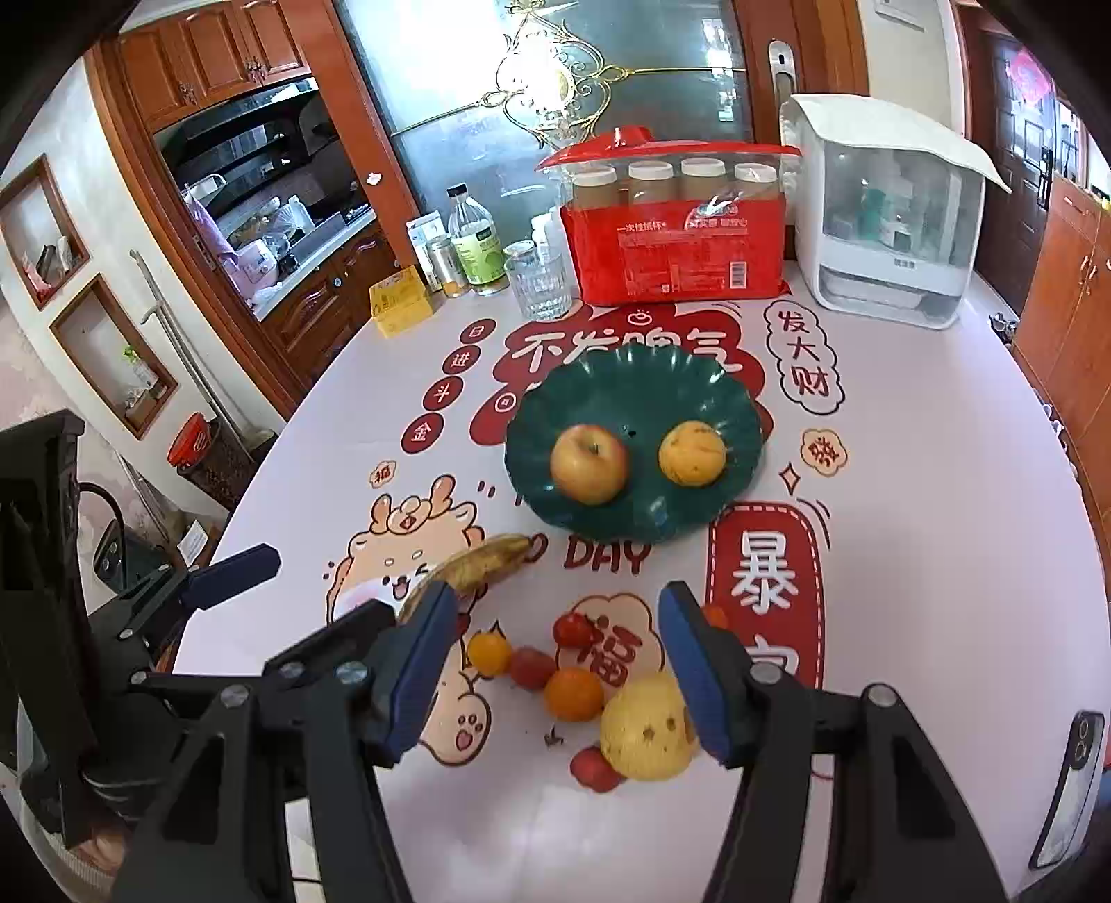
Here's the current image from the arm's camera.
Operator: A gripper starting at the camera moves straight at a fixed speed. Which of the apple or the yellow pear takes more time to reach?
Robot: the apple
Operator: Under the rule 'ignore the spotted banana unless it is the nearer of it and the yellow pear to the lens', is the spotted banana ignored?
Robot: yes
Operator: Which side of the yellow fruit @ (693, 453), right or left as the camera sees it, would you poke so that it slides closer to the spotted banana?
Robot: right
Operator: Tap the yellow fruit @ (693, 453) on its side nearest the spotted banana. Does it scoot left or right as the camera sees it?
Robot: right
